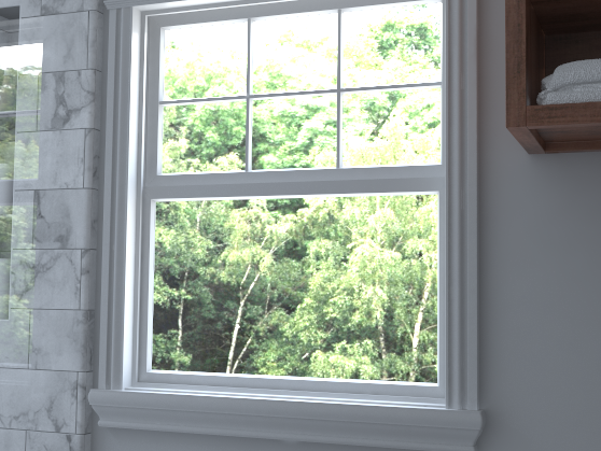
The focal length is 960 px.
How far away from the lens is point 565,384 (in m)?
2.12

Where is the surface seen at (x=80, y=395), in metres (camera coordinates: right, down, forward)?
(-0.58, 0.45, 2.49)

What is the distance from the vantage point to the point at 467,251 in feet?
7.18

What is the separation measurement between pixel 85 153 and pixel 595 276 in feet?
4.36

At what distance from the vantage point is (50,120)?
5.87 m

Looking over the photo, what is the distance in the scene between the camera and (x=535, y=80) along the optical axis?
1.99m

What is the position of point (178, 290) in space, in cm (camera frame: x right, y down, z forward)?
(-191, 101, 1489)

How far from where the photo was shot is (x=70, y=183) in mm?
5772

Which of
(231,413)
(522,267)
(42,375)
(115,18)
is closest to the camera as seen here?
(522,267)

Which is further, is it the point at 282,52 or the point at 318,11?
the point at 282,52

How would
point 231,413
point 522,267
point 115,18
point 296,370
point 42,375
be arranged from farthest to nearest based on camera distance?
point 296,370
point 42,375
point 115,18
point 231,413
point 522,267

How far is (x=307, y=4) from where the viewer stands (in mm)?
2474

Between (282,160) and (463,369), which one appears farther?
(282,160)

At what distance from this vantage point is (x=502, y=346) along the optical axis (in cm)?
217

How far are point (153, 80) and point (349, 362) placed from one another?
12.1m

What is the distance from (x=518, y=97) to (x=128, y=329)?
1210mm

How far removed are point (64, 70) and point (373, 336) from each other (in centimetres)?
918

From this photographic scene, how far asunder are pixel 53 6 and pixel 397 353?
9.32 m

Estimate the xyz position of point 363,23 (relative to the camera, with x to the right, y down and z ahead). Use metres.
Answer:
(1.04, -3.36, 15.88)

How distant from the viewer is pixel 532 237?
2.17 metres

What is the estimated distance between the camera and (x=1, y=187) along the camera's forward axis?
17.9 feet

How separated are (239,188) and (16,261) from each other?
10.3 feet

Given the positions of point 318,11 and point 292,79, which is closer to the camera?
point 318,11
